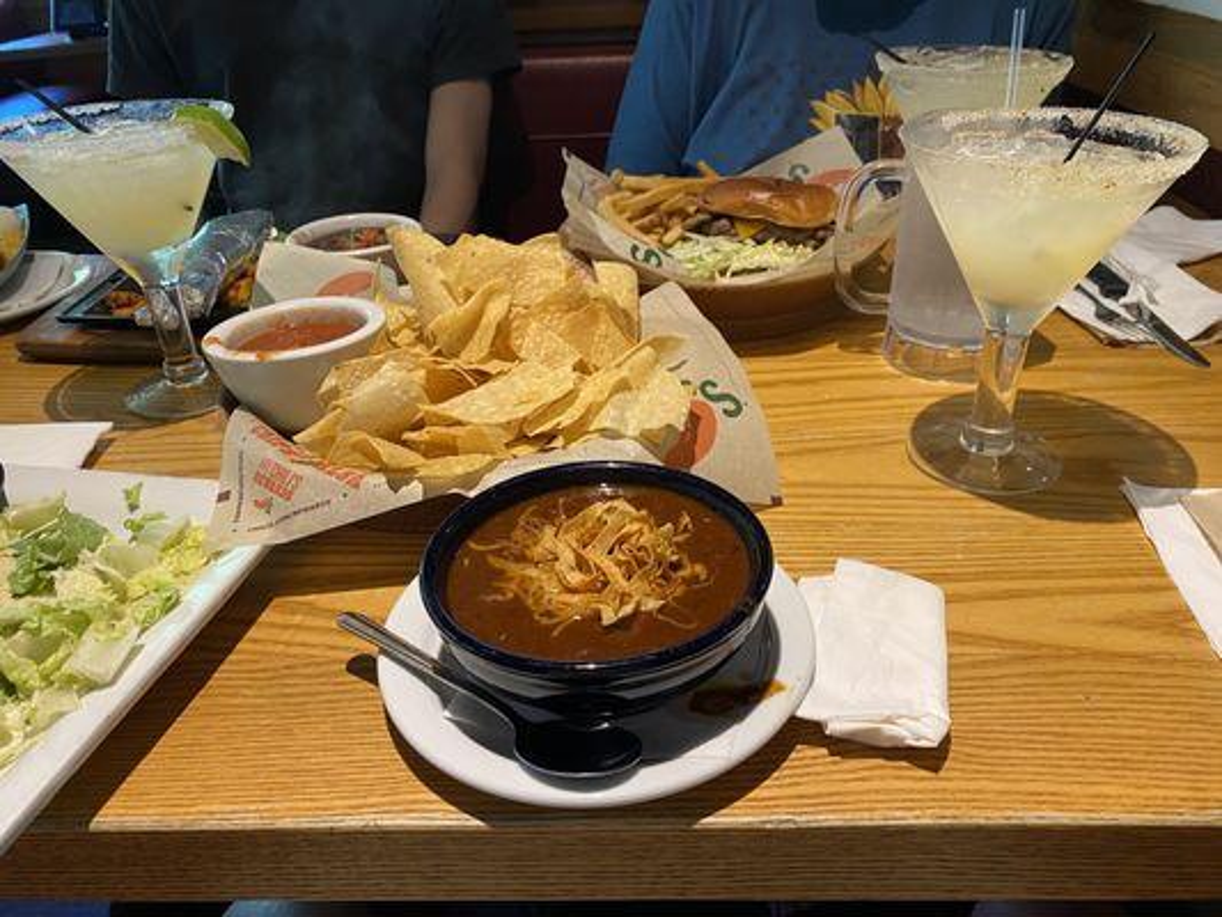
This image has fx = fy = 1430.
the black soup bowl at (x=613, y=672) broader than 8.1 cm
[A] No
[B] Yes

[B]

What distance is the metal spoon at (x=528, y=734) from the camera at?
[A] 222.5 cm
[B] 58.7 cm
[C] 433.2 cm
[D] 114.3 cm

[B]

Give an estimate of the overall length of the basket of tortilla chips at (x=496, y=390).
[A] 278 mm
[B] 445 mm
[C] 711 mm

[A]

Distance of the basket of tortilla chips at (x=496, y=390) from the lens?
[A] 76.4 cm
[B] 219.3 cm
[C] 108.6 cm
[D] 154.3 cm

[A]

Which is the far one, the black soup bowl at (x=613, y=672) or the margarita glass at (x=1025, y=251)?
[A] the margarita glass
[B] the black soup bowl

[A]

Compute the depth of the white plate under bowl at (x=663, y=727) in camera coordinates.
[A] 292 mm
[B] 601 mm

[B]

